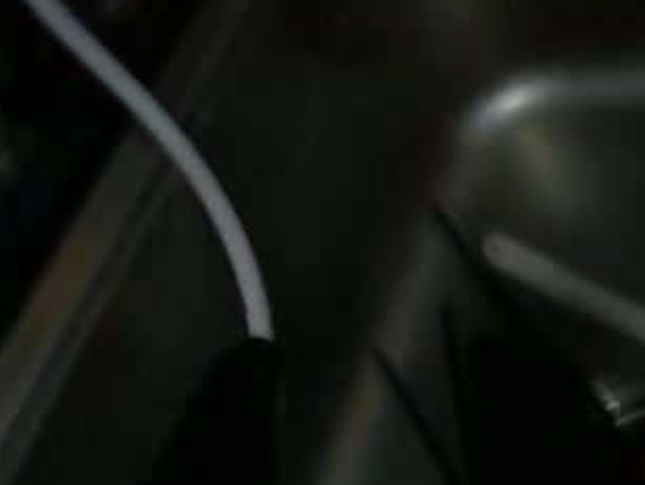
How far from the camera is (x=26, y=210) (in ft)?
1.192

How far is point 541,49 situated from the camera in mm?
500

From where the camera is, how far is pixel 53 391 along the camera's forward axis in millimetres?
335

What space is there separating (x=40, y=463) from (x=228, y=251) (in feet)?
0.392

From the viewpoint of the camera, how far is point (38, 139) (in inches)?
15.08

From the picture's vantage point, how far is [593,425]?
0.080 metres

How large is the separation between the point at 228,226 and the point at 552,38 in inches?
9.37

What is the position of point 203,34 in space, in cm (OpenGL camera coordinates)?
(-5.7, 9.9, -40.2)

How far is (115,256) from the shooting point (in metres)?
0.361

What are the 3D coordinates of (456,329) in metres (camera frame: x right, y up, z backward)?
(0.072, -0.048, -0.468)

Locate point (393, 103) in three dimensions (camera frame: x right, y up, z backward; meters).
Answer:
(0.039, 0.079, -0.485)

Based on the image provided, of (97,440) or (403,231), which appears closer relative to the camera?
(97,440)

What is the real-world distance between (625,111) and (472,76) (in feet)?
0.294

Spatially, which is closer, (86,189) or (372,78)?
(86,189)

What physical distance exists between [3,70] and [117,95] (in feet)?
0.183

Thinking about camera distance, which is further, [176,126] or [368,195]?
[368,195]

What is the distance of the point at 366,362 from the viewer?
1.510ft

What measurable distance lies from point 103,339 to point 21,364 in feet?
0.113

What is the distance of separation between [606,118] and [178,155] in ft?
0.862

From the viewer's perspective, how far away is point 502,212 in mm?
495

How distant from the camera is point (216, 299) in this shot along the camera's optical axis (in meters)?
0.396
